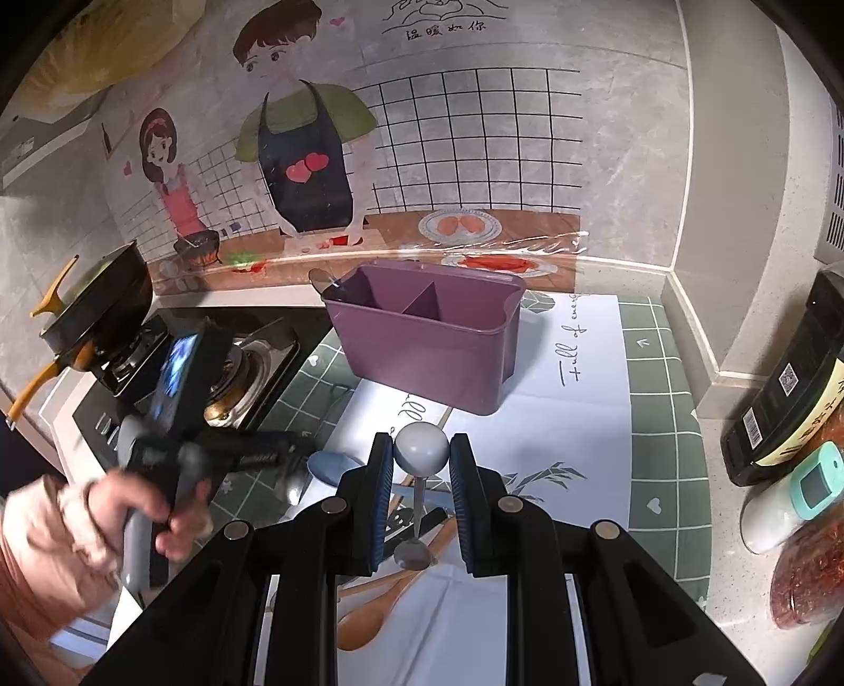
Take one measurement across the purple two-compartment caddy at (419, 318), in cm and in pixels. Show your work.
Real size ≈ 13.7 cm
Edge pixels: (409, 393), (428, 263)
Apparent size = √((428 − 409)² + (393 − 263)²) = 131 px
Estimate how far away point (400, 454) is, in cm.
11.1
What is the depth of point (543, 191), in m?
0.350
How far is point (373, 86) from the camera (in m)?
0.301
